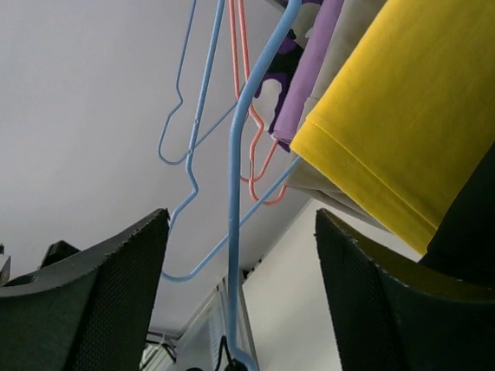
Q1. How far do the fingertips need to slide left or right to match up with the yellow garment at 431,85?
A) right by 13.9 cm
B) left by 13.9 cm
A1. A) right by 13.9 cm

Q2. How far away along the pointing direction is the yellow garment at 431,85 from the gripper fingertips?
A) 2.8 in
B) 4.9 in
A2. B) 4.9 in

